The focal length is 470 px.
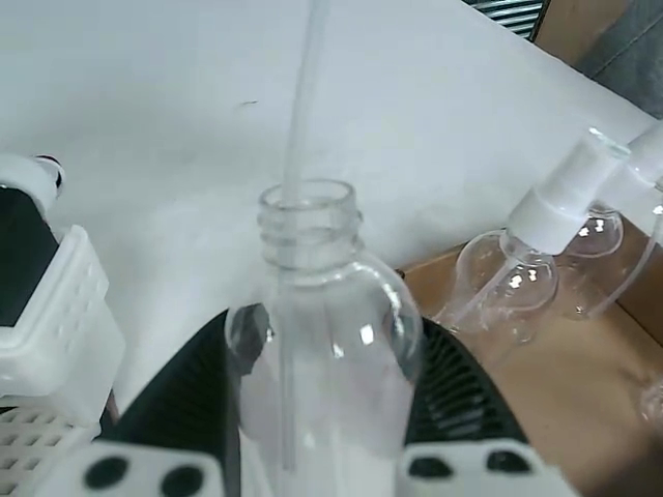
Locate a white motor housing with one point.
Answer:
(41, 300)

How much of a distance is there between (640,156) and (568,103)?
30.0 cm

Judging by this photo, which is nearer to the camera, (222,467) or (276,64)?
(222,467)

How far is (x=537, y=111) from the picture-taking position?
43.0 cm

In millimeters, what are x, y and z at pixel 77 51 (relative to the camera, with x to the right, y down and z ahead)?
(-223, -167, 396)

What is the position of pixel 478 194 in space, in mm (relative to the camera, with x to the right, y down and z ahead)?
(103, -41, 354)

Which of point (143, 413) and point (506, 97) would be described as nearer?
point (143, 413)

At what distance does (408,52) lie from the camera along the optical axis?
465 mm

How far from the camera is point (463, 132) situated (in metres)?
0.398

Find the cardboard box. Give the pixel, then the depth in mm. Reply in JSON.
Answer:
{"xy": [581, 372], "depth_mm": 265}

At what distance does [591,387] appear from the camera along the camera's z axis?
0.259m

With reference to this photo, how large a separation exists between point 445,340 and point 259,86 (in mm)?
344

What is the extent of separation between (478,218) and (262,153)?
6.55 inches

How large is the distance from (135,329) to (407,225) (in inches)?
7.24

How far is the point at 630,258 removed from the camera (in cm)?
27.2

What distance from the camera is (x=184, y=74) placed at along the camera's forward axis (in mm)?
397

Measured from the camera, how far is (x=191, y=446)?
0.081m

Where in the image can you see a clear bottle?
[316,342]

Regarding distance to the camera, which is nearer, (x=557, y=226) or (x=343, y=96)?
(x=557, y=226)

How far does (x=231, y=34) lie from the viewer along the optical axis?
1.455ft
